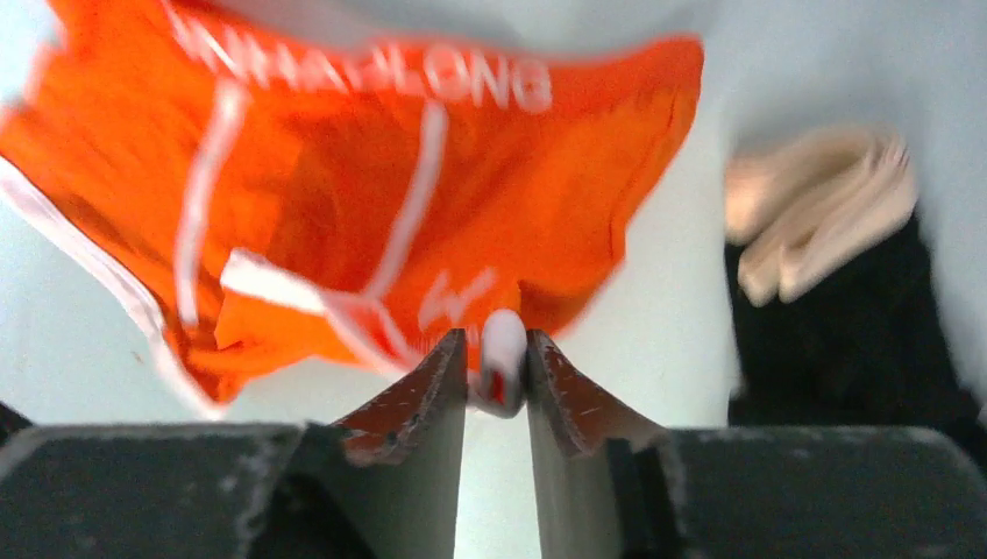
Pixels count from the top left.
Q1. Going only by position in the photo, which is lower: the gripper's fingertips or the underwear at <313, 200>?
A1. The gripper's fingertips.

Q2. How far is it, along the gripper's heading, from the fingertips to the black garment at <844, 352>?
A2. 3.8 cm forward.

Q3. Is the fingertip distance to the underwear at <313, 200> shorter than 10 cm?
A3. no

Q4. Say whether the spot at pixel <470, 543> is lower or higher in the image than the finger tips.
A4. Lower.

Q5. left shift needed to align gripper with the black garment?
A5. no

